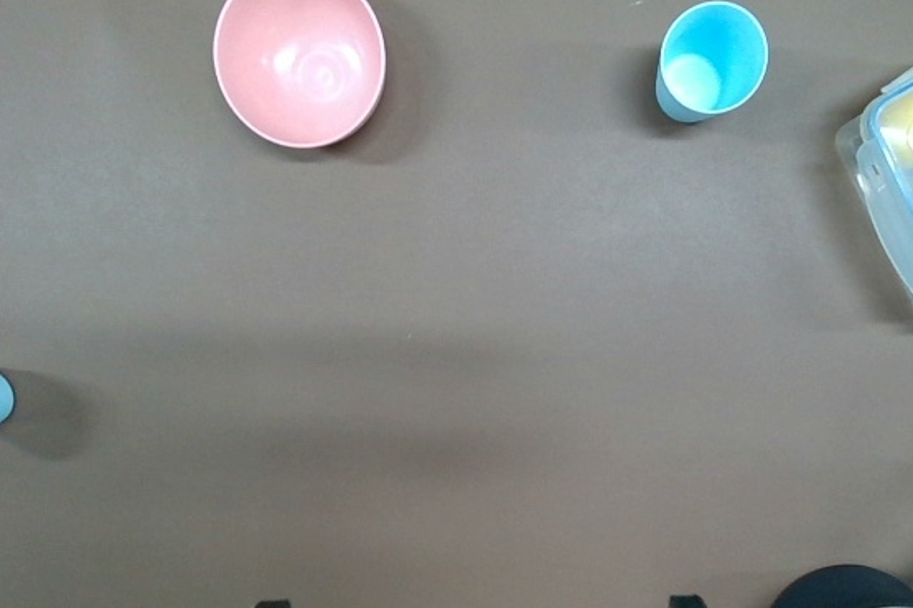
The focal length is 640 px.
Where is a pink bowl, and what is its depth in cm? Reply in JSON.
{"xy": [300, 56], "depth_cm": 52.3}
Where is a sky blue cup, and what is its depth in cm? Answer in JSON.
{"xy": [714, 48], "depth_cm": 50.2}
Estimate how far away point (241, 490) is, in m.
0.60
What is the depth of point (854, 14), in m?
0.52
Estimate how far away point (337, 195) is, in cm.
55.4
